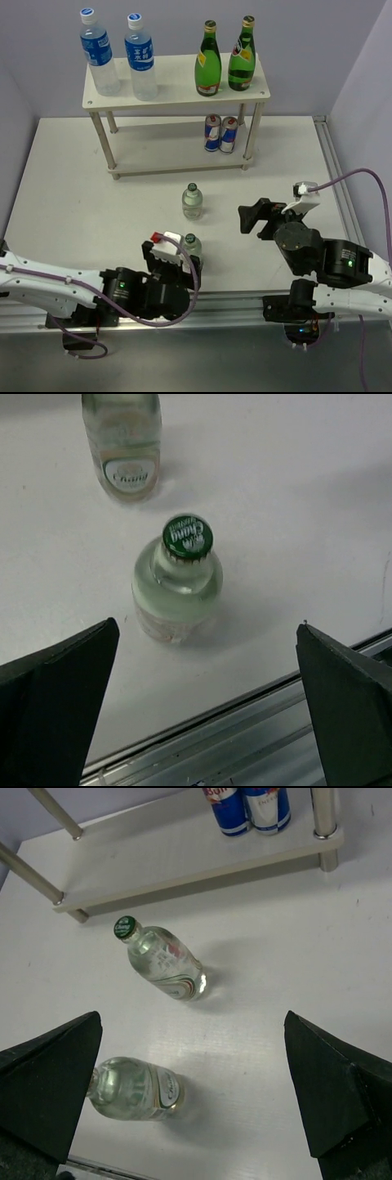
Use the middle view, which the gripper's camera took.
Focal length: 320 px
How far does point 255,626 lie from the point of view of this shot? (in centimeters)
33.5 centimeters

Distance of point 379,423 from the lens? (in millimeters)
469 millimeters

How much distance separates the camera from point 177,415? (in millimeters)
415 millimeters

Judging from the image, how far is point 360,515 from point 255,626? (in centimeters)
21.6 centimeters

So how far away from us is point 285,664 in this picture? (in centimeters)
32.6 centimeters

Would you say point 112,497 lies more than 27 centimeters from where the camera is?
yes

